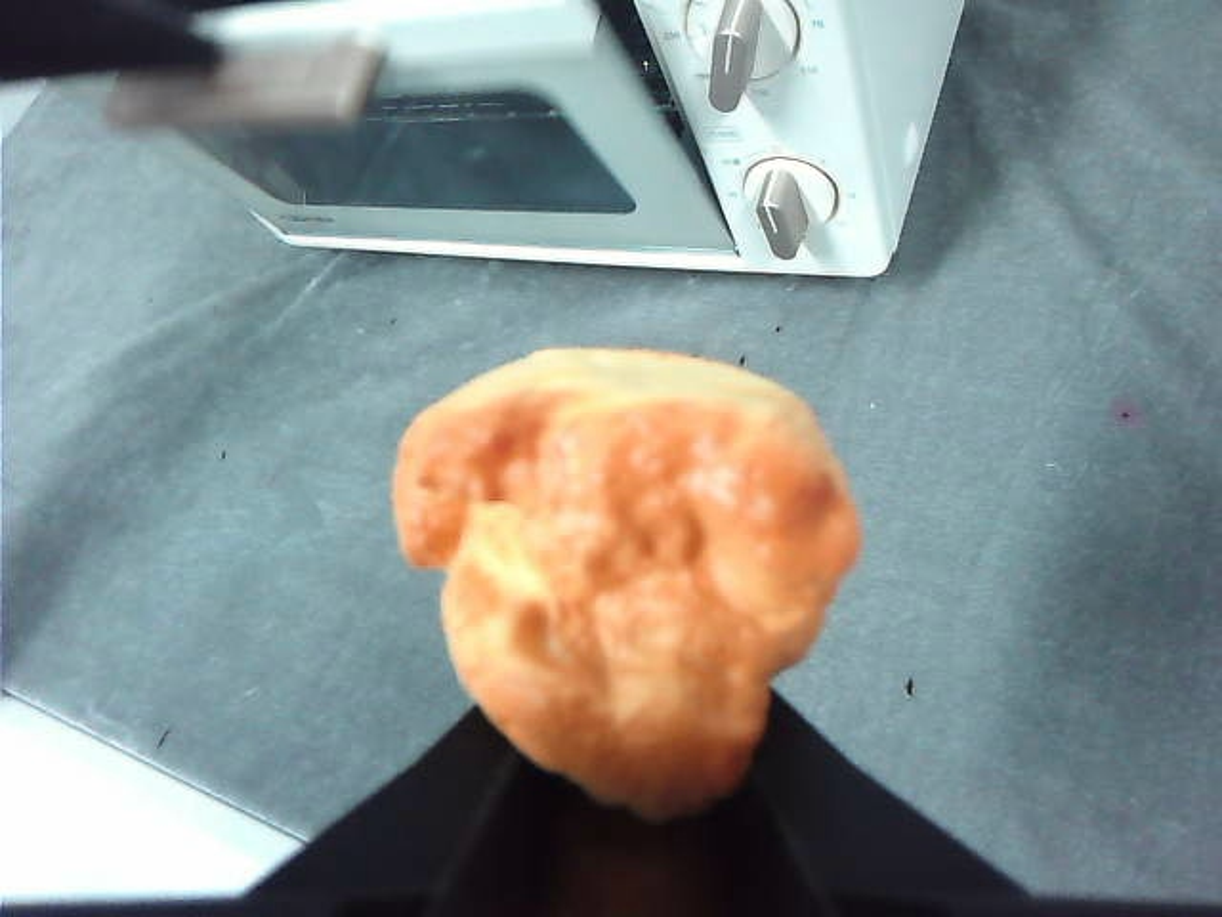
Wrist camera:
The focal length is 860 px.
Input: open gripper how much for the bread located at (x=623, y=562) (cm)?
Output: about 4.5 centimeters
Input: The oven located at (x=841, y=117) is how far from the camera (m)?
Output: about 0.291 meters
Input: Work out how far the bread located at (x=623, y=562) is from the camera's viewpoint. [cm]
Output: about 7.9 centimeters
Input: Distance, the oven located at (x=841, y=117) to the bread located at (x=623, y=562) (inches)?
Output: about 10.1 inches
